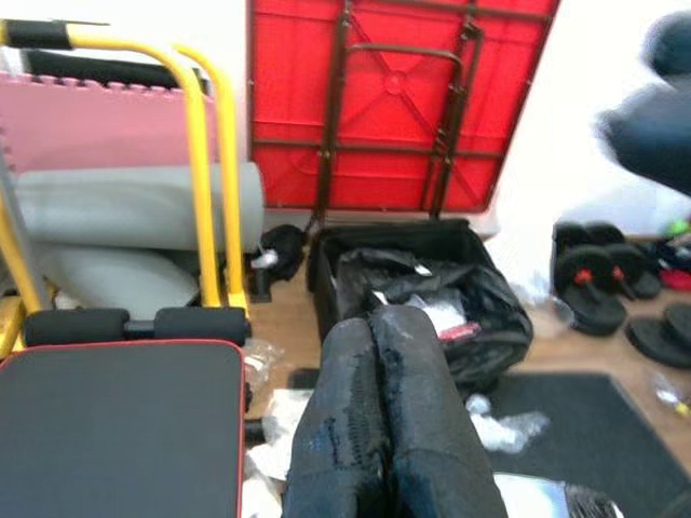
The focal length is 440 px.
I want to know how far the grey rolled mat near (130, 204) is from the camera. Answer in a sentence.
In camera coordinates, the grey rolled mat near (130, 204) has a depth of 103.5 centimeters.
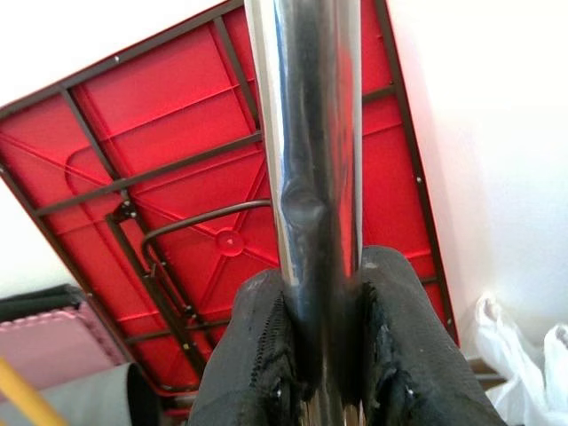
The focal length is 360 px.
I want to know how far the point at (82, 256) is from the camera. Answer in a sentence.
In camera coordinates, the point at (82, 256) has a depth of 89.3 centimeters.
